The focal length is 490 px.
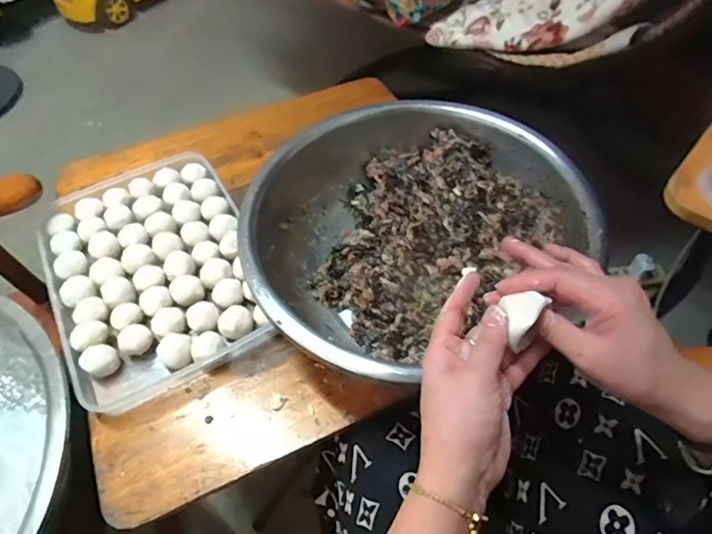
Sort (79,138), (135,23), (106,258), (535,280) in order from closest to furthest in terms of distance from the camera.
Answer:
(535,280) → (106,258) → (79,138) → (135,23)

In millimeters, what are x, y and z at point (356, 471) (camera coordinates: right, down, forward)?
(0, 221, 528)

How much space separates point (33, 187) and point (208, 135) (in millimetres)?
285

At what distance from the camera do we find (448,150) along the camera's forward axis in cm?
60.9

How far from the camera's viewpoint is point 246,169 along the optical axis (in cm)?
79.7

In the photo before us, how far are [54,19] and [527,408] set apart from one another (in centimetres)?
244.9

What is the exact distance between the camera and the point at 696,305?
116.7cm

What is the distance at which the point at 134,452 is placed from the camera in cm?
52.7

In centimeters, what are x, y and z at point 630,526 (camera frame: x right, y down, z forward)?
(25.7, 24.2, 45.6)

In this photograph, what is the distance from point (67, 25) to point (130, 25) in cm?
28.7

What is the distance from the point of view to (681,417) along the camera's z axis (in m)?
0.32

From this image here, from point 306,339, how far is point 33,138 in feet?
5.75

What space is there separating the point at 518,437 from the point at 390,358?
0.18m

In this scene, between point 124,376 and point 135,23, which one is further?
point 135,23

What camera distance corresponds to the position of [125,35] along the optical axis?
80.53 inches

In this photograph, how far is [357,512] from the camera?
50.5 cm

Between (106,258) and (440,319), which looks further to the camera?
(106,258)

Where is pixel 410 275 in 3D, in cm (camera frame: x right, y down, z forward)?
(6.5, 1.1, 58.7)

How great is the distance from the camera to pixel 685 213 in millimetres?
466

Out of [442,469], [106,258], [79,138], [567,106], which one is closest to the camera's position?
[442,469]

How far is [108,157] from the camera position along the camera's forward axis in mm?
776

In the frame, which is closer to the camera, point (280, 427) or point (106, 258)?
point (280, 427)

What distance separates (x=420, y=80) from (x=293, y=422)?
1.41 metres
